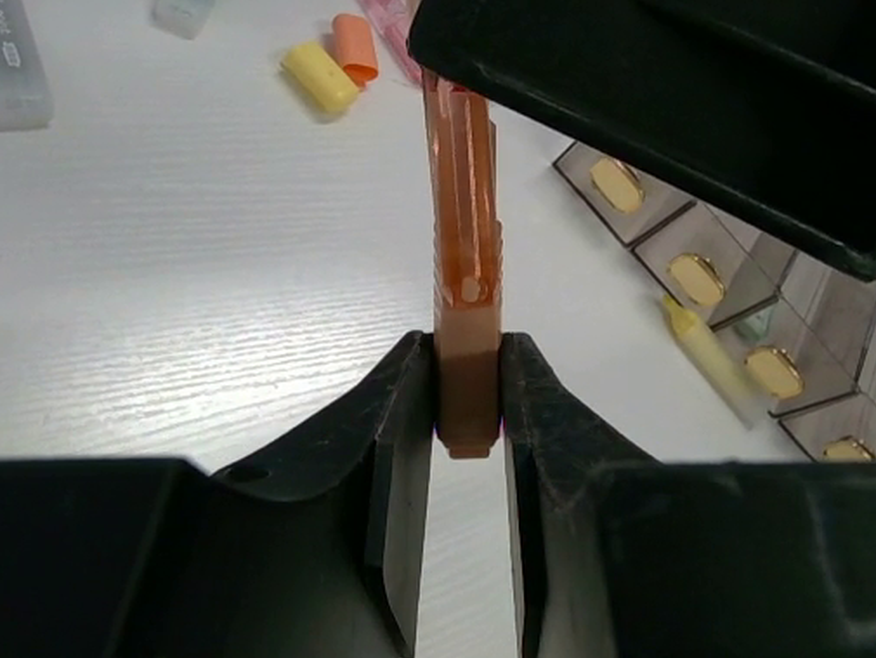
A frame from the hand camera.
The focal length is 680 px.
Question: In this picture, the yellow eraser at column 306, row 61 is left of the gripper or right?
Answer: left

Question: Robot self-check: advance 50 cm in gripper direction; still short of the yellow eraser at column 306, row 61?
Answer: no

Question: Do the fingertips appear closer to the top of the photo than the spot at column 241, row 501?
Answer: yes

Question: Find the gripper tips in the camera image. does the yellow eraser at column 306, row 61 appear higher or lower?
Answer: higher

